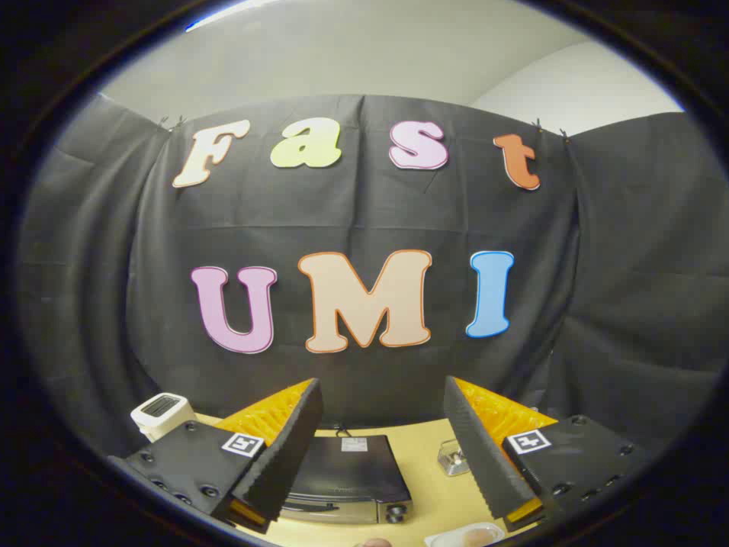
Question: Is the spot at 365,188 more remote from the camera than the spot at 251,414?
Answer: yes

Question: Estimate depth: the spot at 561,284. (Unit: millimetres) Tell me briefly.
Answer: Maybe 727 mm.

Question: Say the depth of the spot at 544,253. (Unit: millimetres) Tell me briefly.
Answer: Depth: 728 mm.

Question: Could you estimate how far the spot at 576,263 is from the camera, in millimetres? Tell me briefly.
Answer: 713 mm or so.

